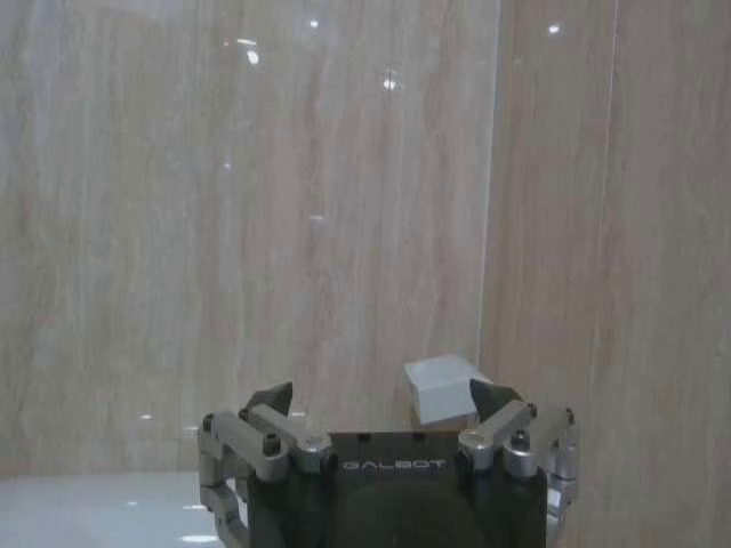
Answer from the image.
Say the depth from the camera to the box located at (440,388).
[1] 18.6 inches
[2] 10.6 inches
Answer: [1] 18.6 inches
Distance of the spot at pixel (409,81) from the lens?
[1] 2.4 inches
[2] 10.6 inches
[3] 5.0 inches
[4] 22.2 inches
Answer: [4] 22.2 inches
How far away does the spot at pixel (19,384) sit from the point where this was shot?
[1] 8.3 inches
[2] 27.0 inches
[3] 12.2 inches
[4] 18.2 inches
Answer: [4] 18.2 inches
